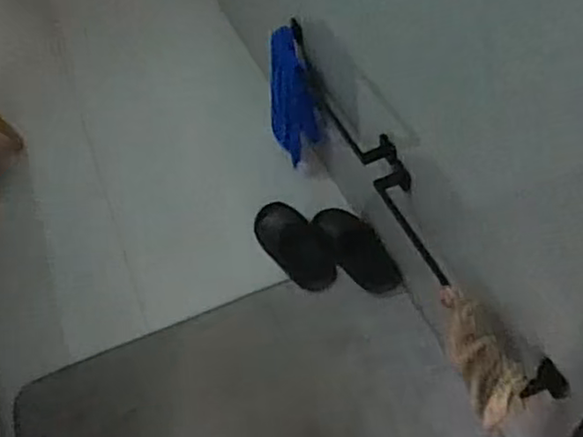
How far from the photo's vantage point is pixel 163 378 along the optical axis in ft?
4.285

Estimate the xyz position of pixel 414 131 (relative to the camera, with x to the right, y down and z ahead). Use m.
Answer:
(0.222, -0.157, 1.214)

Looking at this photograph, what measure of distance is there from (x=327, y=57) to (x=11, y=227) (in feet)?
3.042

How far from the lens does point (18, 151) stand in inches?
66.15

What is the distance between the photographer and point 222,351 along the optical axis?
1.317m

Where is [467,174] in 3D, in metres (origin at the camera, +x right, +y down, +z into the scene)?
(0.284, -0.071, 1.094)

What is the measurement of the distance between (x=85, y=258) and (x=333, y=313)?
0.614 m

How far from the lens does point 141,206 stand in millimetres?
1658

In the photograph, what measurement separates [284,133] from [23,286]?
0.795m

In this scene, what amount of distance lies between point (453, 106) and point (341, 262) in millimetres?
480

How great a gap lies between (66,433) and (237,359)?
37.4cm

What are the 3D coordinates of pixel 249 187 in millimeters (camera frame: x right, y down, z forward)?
(-107, -79, 1661)

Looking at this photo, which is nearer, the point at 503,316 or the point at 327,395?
the point at 503,316

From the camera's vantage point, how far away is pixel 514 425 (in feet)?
3.854

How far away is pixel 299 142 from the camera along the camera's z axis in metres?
1.579

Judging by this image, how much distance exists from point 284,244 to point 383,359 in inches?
13.00

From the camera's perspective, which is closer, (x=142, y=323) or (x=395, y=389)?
(x=395, y=389)

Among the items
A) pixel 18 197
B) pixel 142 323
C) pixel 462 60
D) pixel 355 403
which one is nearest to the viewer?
pixel 462 60

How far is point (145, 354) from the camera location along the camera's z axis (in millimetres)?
1322

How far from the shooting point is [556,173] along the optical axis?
842 mm

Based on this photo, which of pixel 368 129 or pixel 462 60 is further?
pixel 368 129

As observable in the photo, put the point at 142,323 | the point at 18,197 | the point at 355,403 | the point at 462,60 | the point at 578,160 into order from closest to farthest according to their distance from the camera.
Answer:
the point at 578,160, the point at 462,60, the point at 355,403, the point at 142,323, the point at 18,197

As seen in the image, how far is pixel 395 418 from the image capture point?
125.4 centimetres
